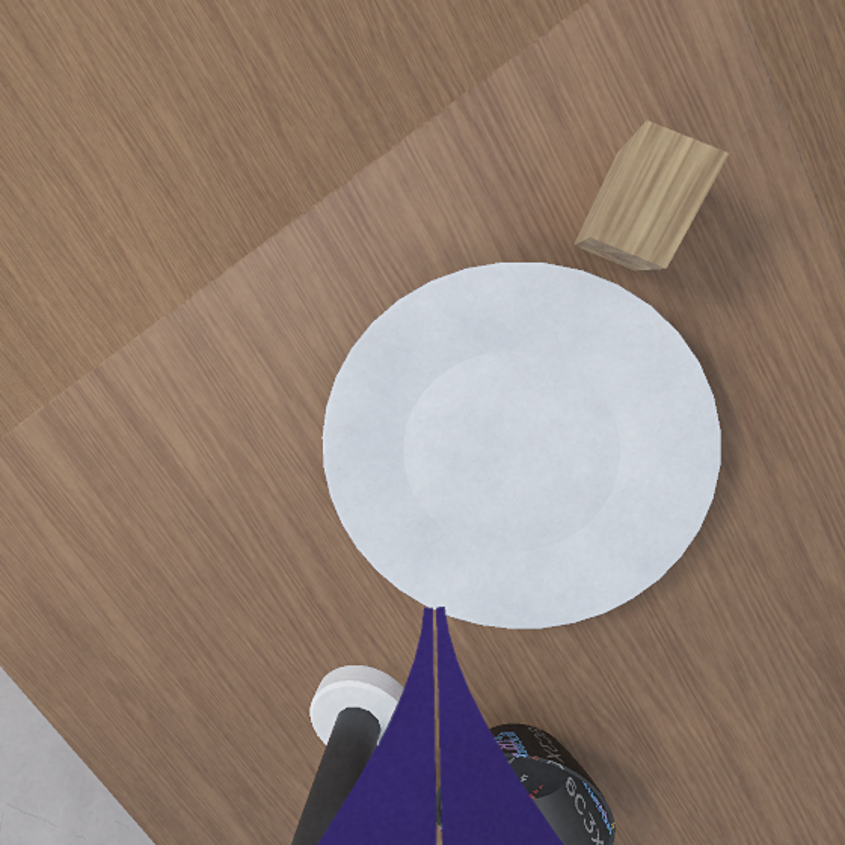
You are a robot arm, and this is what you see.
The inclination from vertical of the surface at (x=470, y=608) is 72 degrees.
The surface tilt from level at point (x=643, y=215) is 0 degrees.
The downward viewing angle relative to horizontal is 71 degrees.
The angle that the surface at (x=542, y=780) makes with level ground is 0 degrees.
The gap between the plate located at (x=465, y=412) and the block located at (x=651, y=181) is 1.2 cm.
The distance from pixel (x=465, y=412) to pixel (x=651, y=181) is 17.0 cm.
